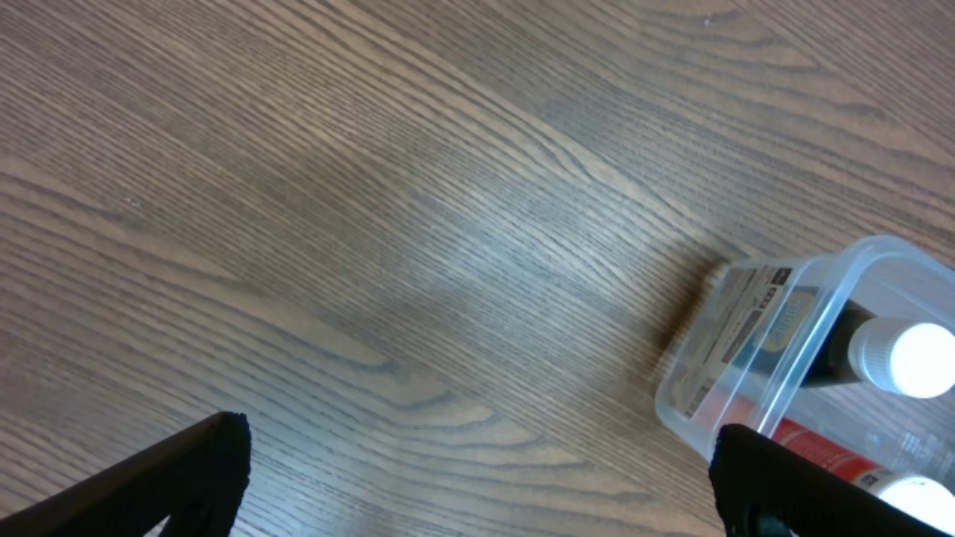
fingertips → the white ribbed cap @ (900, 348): 18cm
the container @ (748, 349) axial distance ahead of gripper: 12cm
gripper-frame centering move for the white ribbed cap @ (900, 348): right: 16cm, down: 4cm
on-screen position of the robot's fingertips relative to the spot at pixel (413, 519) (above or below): above
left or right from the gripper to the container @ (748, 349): right
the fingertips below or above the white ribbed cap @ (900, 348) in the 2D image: below
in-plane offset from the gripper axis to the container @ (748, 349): right: 13cm, down: 6cm
